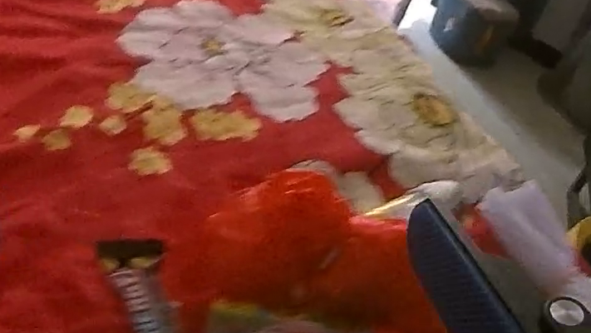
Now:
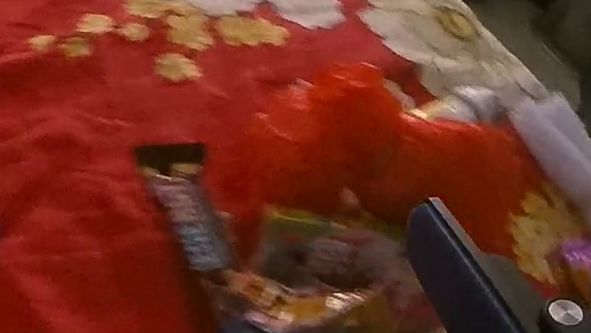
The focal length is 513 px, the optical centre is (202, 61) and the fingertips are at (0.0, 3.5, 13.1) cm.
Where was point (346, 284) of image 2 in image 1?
out of view
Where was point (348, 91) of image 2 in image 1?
[298, 196]
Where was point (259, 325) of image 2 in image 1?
out of view
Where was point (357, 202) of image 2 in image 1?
[303, 296]
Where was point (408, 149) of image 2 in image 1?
[353, 250]
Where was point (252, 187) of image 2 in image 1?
[205, 280]
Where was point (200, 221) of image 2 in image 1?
[153, 310]
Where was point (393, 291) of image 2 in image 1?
out of view
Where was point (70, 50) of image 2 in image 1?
[50, 143]
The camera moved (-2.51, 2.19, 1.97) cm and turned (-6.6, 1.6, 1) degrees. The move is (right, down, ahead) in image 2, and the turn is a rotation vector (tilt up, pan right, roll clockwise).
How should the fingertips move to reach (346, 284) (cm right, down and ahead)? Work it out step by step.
Same point in image 1: out of view, so can't triangulate
Estimated depth: about 18.4 cm
Right of the camera: about 5.7 cm
Down from the camera: about 8.8 cm
From the fingertips = (right, down, depth) - fingertips = (5.7, 8.8, 18.4) - (0.0, 3.5, 13.1) = (5.7, 5.3, 5.3) cm
Between the fingers? no
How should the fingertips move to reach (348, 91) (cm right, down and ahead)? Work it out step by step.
Same point in image 1: (298, 196)
Lens distortion: small
Corrected for the turn = (298, 196) rotated by (6.6, -1.6, -1) degrees = (283, 132)
Shift in x = 283 - 348 = -65 px
Pixels from centre = 283 - 202 = 81 px
Depth = (focal length * move right - pixels from centre * move ahead) / shift = (513 * (-2.51) - 81 * 1.97) / (-65) = (-1287.63 - 159.57) / (-65) = -1447.2 / (-65) = 22.3 cm
Right of the camera: about 6.6 cm
Down from the camera: about 1.3 cm
From the fingertips = (right, down, depth) - fingertips = (6.6, 1.3, 22.3) - (0.0, 3.5, 13.1) = (6.6, -2.2, 9.2) cm
Between the fingers? no
